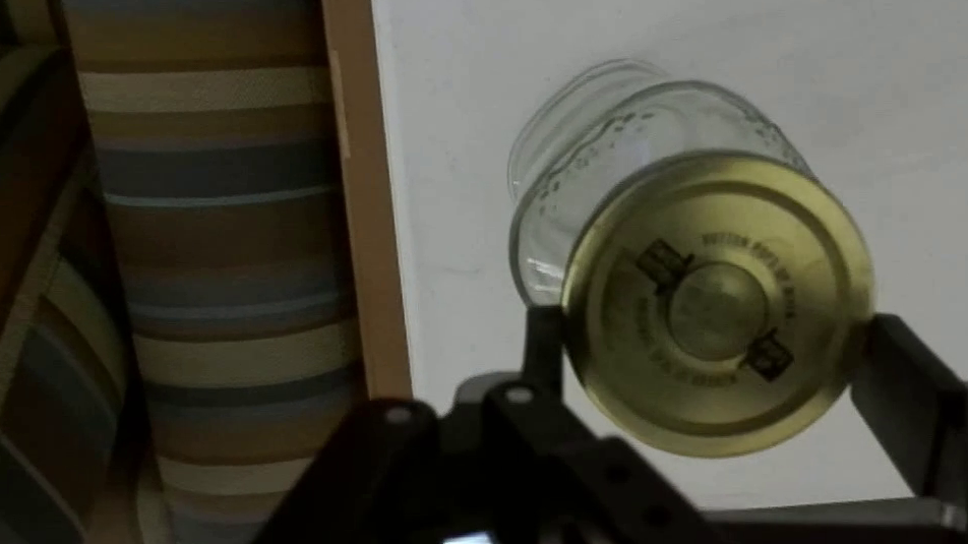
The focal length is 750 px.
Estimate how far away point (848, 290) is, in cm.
15.6
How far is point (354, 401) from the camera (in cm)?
40.4
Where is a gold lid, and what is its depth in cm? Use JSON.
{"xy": [720, 263], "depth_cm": 15.4}
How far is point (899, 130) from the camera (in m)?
0.328
